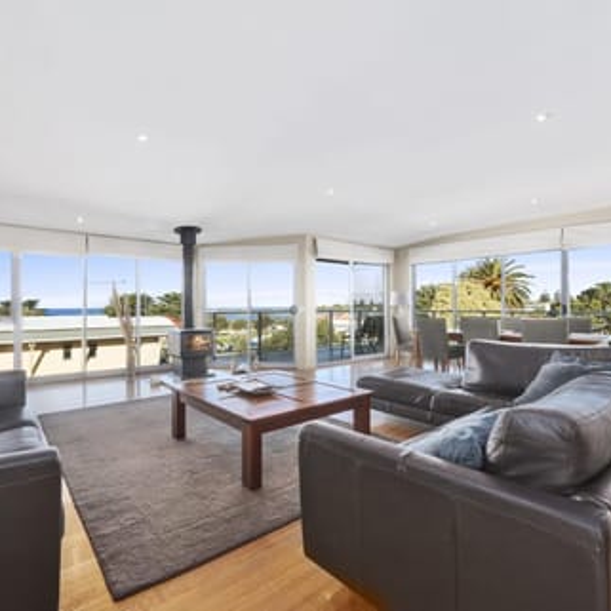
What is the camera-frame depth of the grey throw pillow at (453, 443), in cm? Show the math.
Edges: (405, 445), (502, 411)
True span across the view ≈ 34.6 cm
Span in pixels = √((502 - 405)² + (445 - 411)²) = 103 px
Focal length ≈ 370 px
Distance = focal length · true span / span in pixels = 370 · 34.6 / 103 = 124.3 cm
